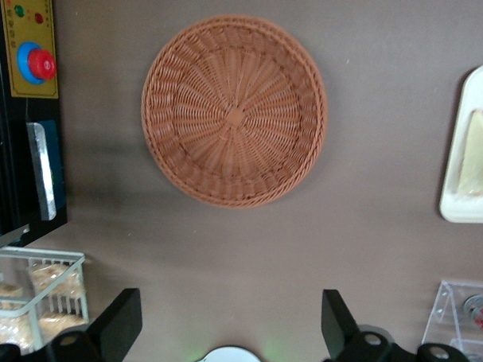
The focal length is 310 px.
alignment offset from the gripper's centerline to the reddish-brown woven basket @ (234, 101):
left 0.9 in, up 5.8 in
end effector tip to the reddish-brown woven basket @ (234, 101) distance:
16.1 in
